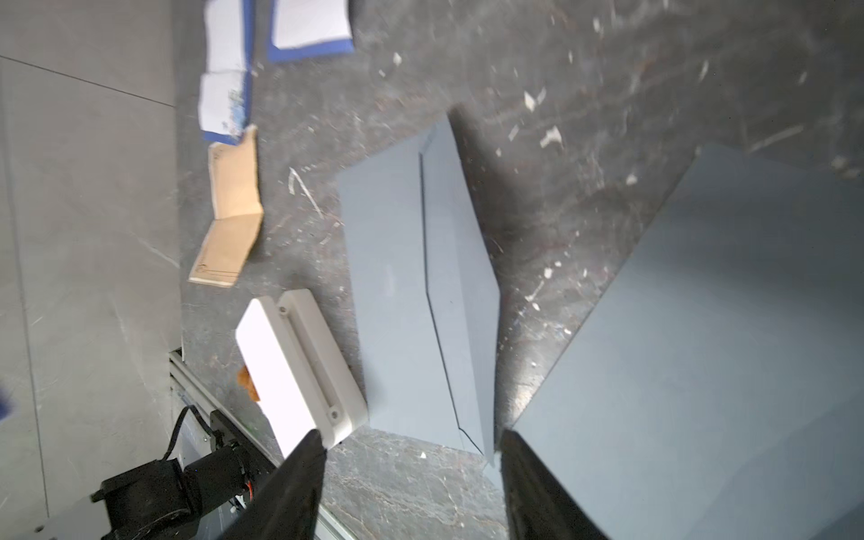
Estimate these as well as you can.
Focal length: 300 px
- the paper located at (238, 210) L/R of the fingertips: left
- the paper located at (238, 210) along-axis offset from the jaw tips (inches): 12.4
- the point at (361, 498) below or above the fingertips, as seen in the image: below
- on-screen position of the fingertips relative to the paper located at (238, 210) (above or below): below
